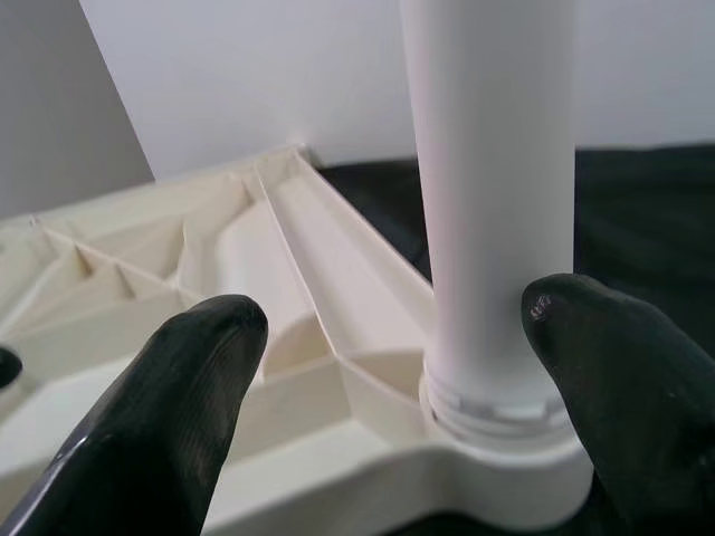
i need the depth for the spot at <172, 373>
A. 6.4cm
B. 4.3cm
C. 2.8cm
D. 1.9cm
A
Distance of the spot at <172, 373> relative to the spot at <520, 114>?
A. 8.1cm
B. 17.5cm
A
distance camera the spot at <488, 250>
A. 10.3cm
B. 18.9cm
A
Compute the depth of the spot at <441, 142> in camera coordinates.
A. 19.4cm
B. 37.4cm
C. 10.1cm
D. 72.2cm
C
